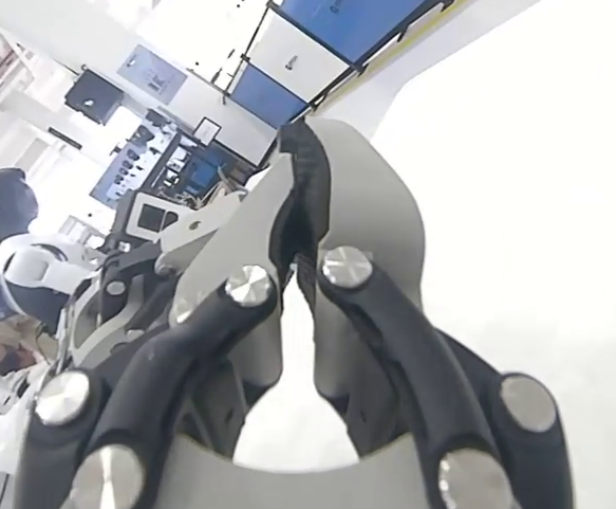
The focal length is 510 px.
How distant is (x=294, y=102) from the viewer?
5214 millimetres

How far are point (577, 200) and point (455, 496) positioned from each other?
0.922ft

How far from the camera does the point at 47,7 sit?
15.516 feet

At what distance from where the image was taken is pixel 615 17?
0.337m

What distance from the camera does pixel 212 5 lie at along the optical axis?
24.510 feet

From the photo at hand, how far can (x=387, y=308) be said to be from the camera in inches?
3.48

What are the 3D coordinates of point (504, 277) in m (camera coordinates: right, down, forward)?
(0.133, 0.010, 0.323)

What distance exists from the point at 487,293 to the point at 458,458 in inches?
10.99

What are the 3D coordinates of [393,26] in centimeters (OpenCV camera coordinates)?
(67.9, -174.2, 332.6)

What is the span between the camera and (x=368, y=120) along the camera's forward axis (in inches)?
126.98

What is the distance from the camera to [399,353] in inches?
3.23

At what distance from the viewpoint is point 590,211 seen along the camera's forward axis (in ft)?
0.929

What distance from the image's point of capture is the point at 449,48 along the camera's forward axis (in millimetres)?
2490

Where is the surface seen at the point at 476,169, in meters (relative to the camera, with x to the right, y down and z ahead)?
(0.153, -0.080, 0.416)

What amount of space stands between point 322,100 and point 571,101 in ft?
15.678

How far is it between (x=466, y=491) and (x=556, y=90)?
1.257 ft
